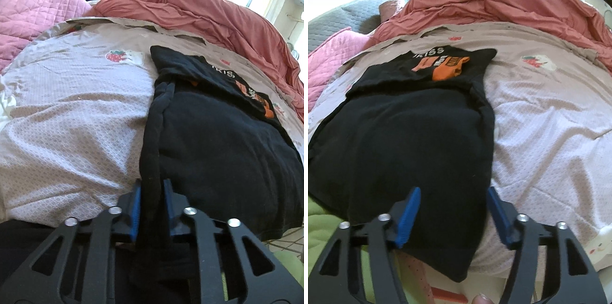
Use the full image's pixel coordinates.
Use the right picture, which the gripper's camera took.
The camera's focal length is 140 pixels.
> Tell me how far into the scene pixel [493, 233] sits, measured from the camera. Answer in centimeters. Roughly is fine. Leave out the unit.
12
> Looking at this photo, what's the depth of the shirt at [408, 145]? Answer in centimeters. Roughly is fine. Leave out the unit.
17
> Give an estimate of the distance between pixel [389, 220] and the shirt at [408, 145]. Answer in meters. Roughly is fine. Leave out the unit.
0.11
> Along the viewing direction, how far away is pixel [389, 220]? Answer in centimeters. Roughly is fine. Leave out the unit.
7
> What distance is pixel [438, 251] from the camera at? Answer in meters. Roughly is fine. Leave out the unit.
0.11
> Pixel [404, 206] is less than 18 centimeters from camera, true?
Yes
